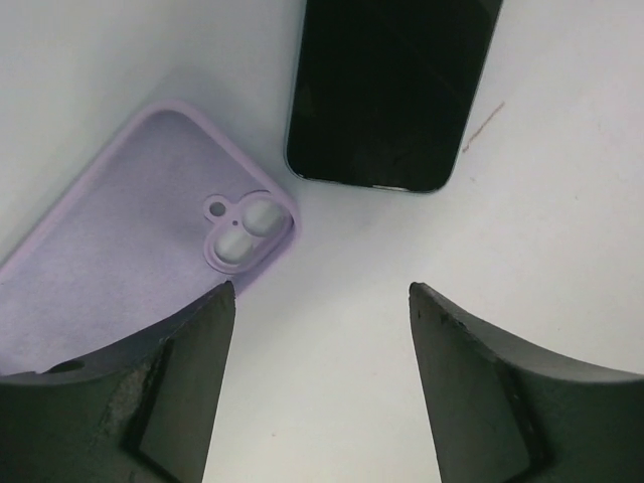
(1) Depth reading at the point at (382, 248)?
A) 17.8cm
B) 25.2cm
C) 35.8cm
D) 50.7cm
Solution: A)
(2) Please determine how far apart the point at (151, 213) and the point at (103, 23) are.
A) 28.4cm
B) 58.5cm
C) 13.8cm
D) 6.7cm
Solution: D)
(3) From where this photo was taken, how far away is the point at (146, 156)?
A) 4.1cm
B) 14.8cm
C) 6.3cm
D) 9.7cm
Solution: B)
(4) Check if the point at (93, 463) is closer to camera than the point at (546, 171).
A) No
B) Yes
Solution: B)
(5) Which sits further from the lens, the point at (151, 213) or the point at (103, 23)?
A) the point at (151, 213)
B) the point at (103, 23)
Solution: A)
